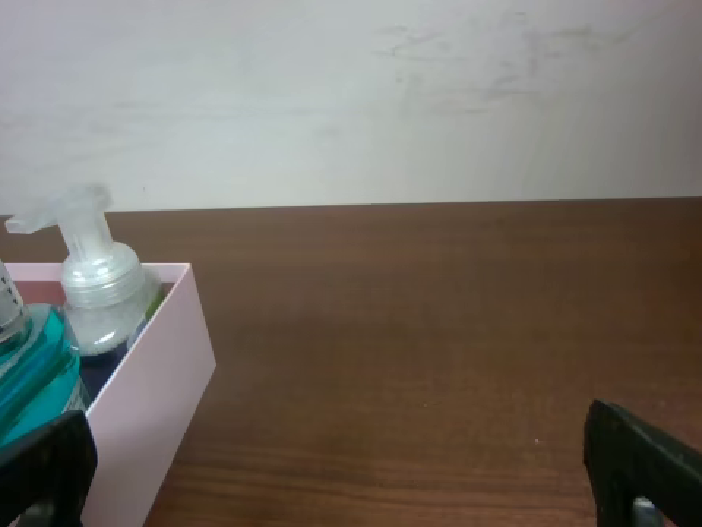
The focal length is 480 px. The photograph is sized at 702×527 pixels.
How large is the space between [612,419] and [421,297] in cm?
34.9

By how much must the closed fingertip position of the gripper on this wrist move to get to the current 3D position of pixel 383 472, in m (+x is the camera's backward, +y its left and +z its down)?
(-0.186, -0.025, 0.088)

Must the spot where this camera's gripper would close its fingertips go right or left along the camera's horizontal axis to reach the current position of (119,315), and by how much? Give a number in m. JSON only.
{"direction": "left", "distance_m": 0.121}

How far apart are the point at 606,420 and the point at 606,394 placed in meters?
0.275

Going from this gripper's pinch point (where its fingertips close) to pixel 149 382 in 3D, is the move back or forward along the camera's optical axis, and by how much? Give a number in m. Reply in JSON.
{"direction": "forward", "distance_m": 0.166}

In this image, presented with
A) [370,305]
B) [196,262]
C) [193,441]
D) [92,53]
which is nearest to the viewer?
[193,441]

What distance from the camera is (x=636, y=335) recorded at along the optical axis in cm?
37.9

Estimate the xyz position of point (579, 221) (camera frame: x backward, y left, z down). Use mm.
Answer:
(-556, -259, -48)

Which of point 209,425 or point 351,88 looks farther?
point 351,88

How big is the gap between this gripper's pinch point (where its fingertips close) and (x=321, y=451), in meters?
0.216

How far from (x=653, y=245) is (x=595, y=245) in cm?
5.5

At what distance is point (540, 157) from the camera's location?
0.584m

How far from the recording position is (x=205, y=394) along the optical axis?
0.340m

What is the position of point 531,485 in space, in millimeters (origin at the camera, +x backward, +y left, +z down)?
(-271, -100, 124)

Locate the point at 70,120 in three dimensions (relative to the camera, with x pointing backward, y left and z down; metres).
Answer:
(-0.595, 0.367, -0.187)

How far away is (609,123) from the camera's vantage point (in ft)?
1.839

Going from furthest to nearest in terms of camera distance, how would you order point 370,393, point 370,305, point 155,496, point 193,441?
point 370,305
point 370,393
point 193,441
point 155,496

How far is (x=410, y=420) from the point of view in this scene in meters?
0.313

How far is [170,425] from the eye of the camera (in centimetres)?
28.7

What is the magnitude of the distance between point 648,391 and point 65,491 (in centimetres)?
35.5

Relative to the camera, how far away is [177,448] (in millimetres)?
297

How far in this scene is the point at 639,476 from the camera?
0.259 ft

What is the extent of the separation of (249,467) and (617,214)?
19.62 inches

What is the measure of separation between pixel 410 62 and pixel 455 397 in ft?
1.248

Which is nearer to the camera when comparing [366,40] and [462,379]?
[462,379]

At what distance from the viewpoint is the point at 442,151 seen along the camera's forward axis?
1.929 feet

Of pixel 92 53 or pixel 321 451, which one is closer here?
pixel 321 451
